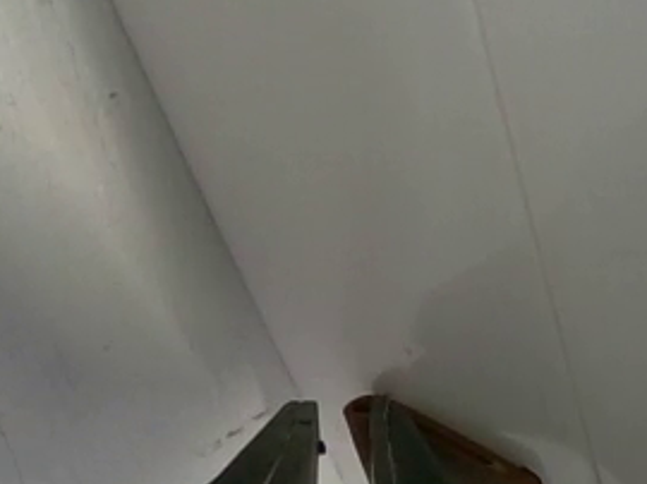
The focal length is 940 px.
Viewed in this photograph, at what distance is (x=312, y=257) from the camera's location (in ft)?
0.44

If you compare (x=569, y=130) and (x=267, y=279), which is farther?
(x=267, y=279)

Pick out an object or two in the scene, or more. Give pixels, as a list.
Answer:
- brown handle [466, 480]

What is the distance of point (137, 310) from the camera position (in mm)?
150

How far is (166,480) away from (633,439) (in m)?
0.09

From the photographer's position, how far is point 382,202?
111 millimetres

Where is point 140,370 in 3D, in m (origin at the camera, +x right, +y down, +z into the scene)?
(-0.029, 0.021, 0.152)

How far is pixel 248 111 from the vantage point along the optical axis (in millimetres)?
125

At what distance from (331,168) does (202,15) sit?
0.99 inches

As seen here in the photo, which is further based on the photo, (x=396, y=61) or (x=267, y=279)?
(x=267, y=279)

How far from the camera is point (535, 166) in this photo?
8.7cm

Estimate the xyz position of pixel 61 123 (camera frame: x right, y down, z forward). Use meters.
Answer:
(-0.037, -0.016, 0.137)

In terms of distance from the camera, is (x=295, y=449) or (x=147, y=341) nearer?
(x=295, y=449)

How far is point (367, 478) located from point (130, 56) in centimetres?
8.2

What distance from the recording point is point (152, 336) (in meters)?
0.15

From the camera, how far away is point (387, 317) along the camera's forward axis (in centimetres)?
12.7

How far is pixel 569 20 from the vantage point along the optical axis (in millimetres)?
74

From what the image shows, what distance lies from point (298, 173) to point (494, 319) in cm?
3.4
